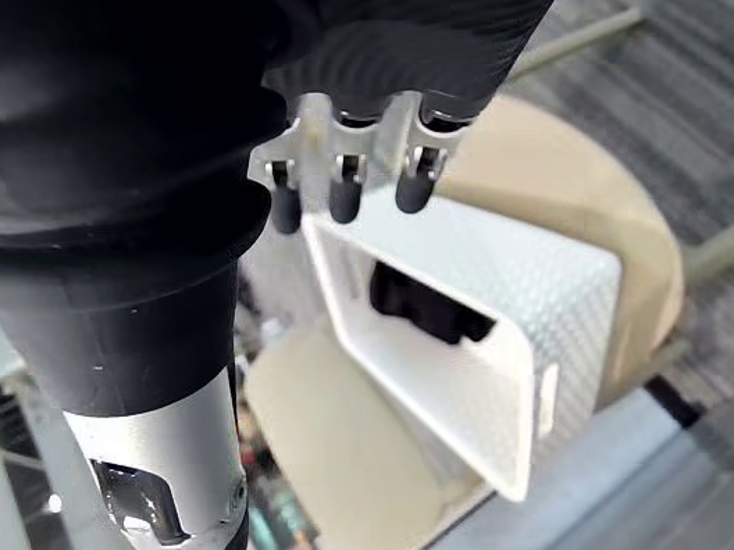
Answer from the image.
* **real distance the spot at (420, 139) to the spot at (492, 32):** 65 millimeters
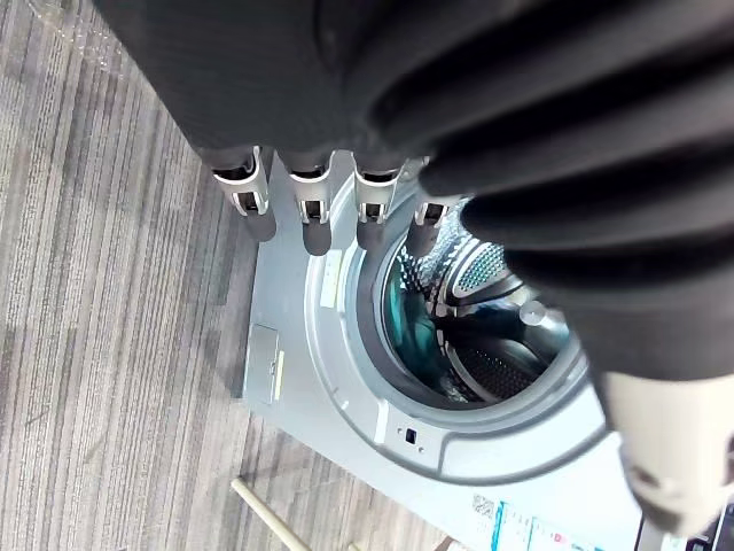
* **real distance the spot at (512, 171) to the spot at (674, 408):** 54 millimeters
